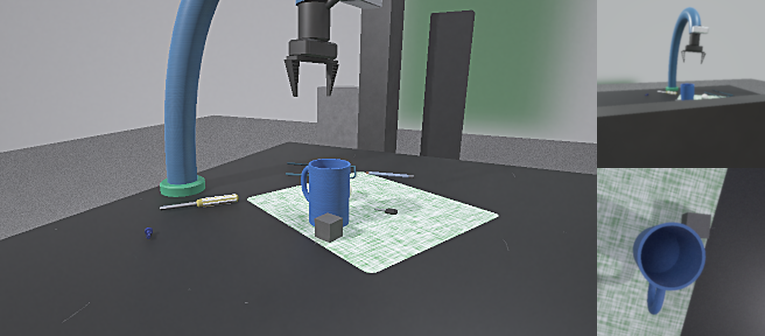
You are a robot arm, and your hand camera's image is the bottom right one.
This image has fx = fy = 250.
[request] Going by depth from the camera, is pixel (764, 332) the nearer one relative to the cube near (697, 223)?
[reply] nope
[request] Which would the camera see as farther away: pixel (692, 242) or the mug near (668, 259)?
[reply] mug near (668, 259)
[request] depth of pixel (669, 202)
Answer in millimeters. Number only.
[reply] 331
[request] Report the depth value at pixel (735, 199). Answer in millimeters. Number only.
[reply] 352
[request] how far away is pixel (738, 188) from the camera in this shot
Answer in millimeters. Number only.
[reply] 352
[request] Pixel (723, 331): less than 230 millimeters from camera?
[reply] nope
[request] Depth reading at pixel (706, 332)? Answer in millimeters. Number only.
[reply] 355
